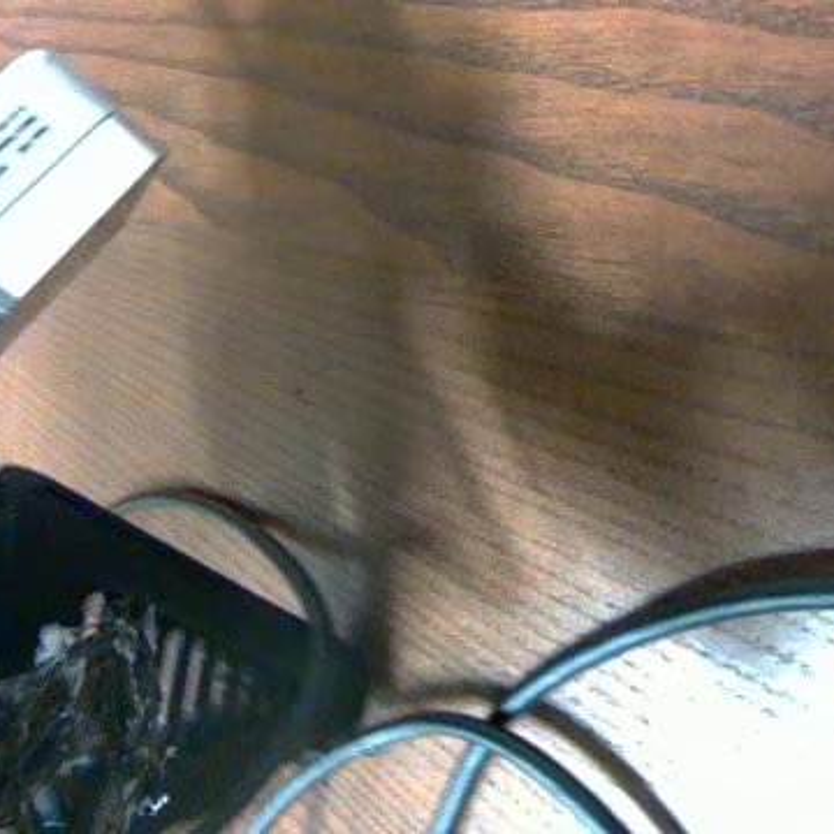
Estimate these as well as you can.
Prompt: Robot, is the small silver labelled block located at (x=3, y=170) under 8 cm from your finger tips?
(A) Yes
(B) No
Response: B

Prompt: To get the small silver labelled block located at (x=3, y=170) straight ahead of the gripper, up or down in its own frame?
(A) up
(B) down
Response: A

